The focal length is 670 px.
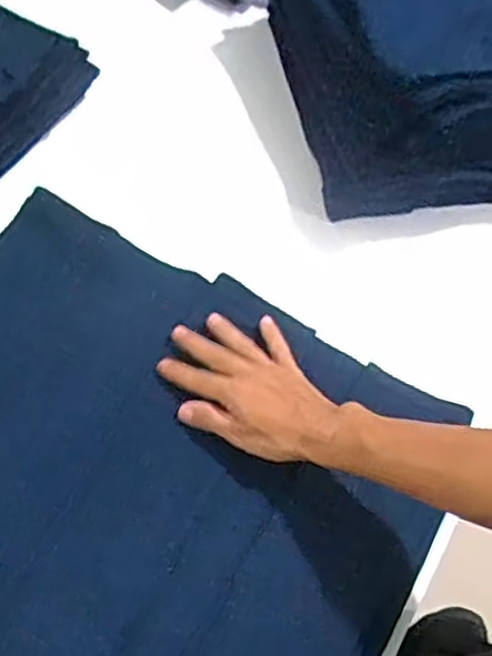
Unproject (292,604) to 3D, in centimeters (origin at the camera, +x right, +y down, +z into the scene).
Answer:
(4.1, 24.1, 55.8)

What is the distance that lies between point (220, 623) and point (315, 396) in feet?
0.708

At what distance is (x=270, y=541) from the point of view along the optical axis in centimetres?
59.2

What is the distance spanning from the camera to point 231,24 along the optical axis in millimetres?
973

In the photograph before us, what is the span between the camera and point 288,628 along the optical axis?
0.544 metres

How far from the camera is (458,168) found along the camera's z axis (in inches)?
40.04

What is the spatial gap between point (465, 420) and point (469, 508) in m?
0.189

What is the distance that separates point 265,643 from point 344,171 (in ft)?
2.468

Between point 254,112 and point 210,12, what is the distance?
0.476 feet

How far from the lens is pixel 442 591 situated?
0.653 meters

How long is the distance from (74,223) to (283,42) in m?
0.389

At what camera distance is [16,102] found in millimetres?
784

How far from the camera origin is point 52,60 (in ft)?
2.630

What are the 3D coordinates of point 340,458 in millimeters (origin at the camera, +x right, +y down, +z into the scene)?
(75, 113, 564)

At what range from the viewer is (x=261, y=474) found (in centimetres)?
62.2

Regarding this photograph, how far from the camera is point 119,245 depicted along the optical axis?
72.6 centimetres

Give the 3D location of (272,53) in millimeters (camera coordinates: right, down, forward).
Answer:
(23, -345, 1005)
